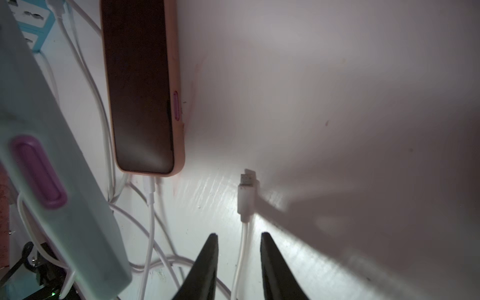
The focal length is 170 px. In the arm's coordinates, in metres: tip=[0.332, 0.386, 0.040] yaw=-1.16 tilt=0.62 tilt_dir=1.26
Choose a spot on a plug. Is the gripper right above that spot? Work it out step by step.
Plug: at (246, 200)
Spot straight below the gripper: (253, 225)
Gap right in the image: about -0.004 m
Gap up in the image: about 0.017 m
Image right, in the arm's axes = (cos(yaw), sin(yaw)) = (cos(-1.16), sin(-1.16)) = (0.399, -0.917)
Image up, in the arm's axes = (-sin(yaw), cos(yaw)) = (0.917, 0.399)
Move = gap right * image right + gap up * image up = -0.004 * (0.399, -0.917) + 0.017 * (0.917, 0.399) = (0.014, 0.010) m
New position = tip + move = (0.332, 0.386) + (0.014, 0.010) = (0.346, 0.396) m
Length of the move = sqrt(0.014^2 + 0.010^2) = 0.017 m
Lined up (within 0.02 m)? 0.017 < 0.02, so yes
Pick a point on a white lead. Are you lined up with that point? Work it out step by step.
White lead: at (149, 198)
Spot straight below the gripper: (253, 225)
Gap right in the image: about -0.102 m
Gap up in the image: about 0.002 m
Image right, in the arm's axes = (cos(yaw), sin(yaw)) = (cos(-1.16), sin(-1.16)) = (0.399, -0.917)
Image up, in the arm's axes = (-sin(yaw), cos(yaw)) = (0.917, 0.399)
Move = gap right * image right + gap up * image up = -0.102 * (0.399, -0.917) + 0.002 * (0.917, 0.399) = (-0.039, 0.094) m
New position = tip + move = (0.332, 0.386) + (-0.039, 0.094) = (0.293, 0.480) m
Length of the move = sqrt((-0.039)^2 + 0.094^2) = 0.102 m
Lined up (within 0.02 m)? 0.102 >= 0.02, so no
